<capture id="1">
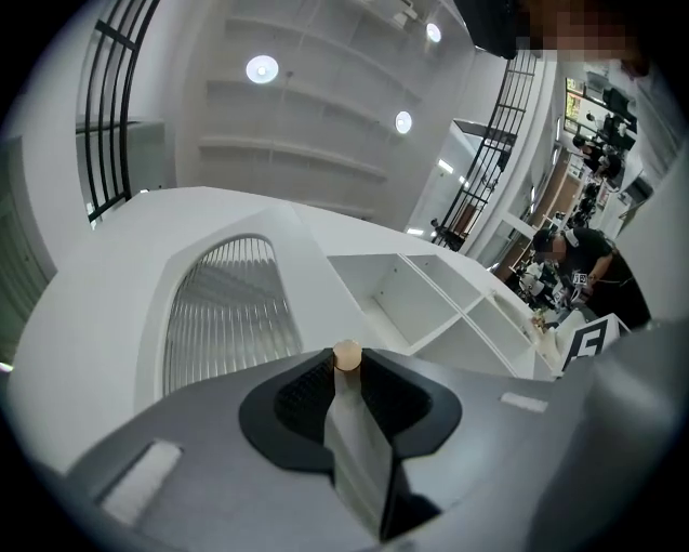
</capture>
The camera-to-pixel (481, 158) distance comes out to 3.2 meters.
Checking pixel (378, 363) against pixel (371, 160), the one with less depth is pixel (378, 363).
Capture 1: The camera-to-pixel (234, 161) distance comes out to 2.8 meters.
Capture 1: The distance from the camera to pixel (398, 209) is 5.0 meters.
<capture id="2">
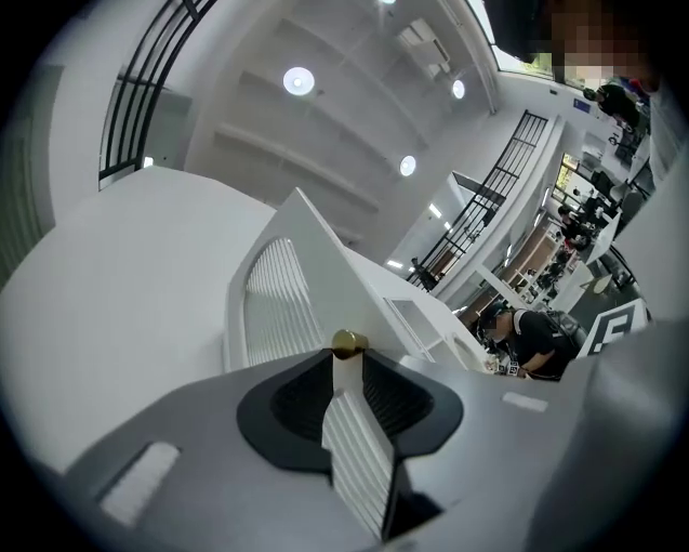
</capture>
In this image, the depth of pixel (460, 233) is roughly 4.4 meters.
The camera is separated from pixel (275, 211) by 1.5 meters.
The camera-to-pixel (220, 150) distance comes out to 2.5 meters.
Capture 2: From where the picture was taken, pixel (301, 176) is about 3.7 meters away.
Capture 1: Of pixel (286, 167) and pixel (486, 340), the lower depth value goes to pixel (486, 340).
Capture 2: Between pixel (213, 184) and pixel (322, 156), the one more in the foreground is pixel (213, 184).
